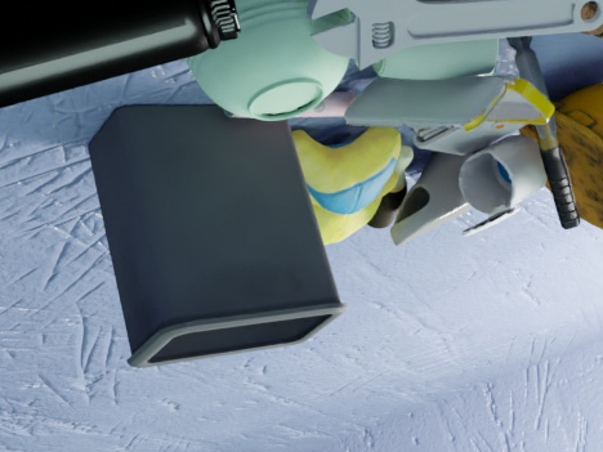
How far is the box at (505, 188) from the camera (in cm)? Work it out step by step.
Opposite edges: (532, 138), (464, 234)
Real span across the line of sight: about 13.6 cm
Span in pixels = sqrt((532 - 464)^2 + (234 - 138)^2) = 118 px
Focal length: about 1180 px
Distance from the camera = focal length * real span / span in pixels = 1180 * 13.6 / 118 = 136.0 cm
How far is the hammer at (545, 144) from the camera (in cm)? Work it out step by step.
Opposite edges: (519, 38), (572, 228)
Real span across the line of sight: about 21.6 cm
Span in pixels = sqrt((572 - 519)^2 + (228 - 38)^2) = 197 px
Distance from the camera = focal length * real span / span in pixels = 1180 * 21.6 / 197 = 129.4 cm
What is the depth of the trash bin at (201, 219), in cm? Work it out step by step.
Opposite edges: (188, 104), (236, 351)
Real span across the line of sight: about 23.9 cm
Span in pixels = sqrt((236 - 188)^2 + (351 - 104)^2) = 252 px
Distance from the camera = focal length * real span / span in pixels = 1180 * 23.9 / 252 = 111.9 cm
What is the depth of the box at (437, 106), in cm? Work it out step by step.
Opposite edges: (345, 113), (555, 107)
Real span across the line of sight: about 20.2 cm
Span in pixels = sqrt((555 - 345)^2 + (113 - 107)^2) = 210 px
Distance from the camera = focal length * real span / span in pixels = 1180 * 20.2 / 210 = 113.5 cm
